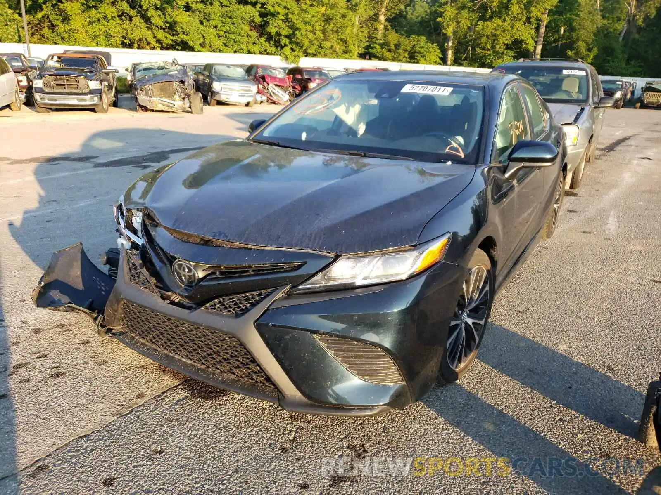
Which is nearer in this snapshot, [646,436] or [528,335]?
[646,436]

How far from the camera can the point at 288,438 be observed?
249 cm

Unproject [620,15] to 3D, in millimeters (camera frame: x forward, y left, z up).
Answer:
(54594, -29117, 23389)

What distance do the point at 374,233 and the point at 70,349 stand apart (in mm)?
1985

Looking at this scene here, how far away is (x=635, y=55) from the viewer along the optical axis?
174 ft

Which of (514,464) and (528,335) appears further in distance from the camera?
(528,335)

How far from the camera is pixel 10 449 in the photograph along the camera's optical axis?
92.5 inches

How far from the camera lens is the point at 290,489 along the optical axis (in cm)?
219

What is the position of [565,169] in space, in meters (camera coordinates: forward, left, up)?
(5.75, -2.48, 0.82)

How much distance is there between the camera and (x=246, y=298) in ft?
7.43

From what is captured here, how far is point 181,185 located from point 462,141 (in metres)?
1.69

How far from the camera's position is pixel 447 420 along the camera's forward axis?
2650mm

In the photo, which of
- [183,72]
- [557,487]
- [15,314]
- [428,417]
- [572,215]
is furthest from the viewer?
[183,72]

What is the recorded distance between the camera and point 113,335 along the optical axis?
2746 mm

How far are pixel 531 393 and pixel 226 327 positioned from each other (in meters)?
1.71

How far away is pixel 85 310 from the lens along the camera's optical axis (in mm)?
2891

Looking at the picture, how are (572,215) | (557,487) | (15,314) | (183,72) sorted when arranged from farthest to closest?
(183,72) > (572,215) > (15,314) > (557,487)

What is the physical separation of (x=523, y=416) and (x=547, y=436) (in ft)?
0.55

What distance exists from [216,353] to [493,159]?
199 centimetres

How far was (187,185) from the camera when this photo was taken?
289 centimetres

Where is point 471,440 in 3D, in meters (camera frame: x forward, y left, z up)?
(2.52, -0.65, -0.90)

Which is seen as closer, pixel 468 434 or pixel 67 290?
pixel 468 434

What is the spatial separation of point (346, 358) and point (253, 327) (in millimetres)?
406
